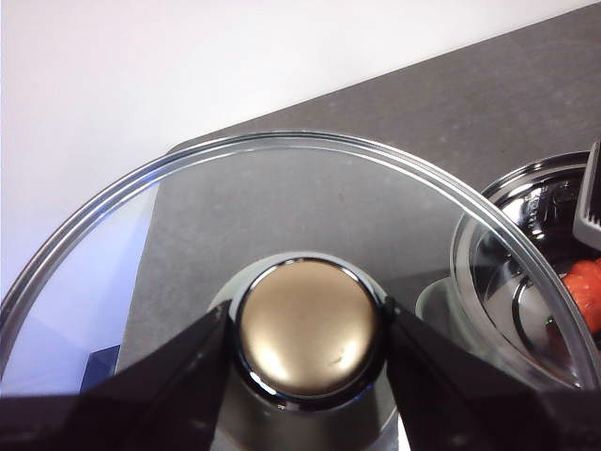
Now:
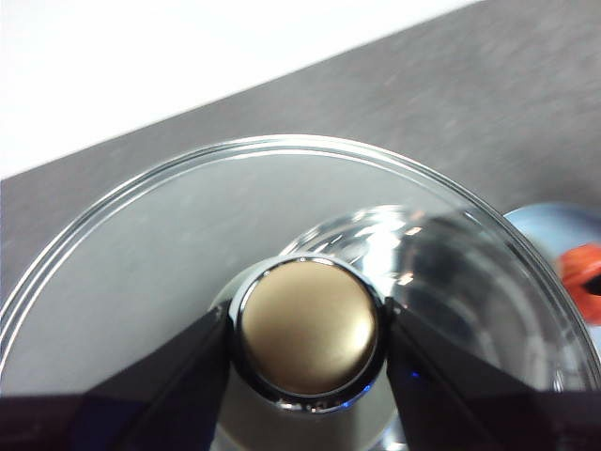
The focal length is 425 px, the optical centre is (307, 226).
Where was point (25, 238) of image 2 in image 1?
[257, 169]
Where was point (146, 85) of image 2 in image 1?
[365, 45]
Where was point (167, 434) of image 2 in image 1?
on the gripper
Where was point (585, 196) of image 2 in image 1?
out of view
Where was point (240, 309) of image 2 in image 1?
moved
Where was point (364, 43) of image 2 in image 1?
[594, 3]
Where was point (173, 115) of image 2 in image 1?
[382, 75]
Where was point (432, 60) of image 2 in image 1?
out of view
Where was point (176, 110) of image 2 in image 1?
[385, 71]
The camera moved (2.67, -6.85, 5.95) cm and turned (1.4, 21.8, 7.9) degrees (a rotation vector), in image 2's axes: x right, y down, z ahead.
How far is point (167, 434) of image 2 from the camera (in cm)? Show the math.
In image 1: it moves with the camera, so can't triangulate
Estimated depth: about 8.0 cm
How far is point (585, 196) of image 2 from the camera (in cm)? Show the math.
In image 1: out of view, so can't triangulate
Estimated depth: about 56.1 cm
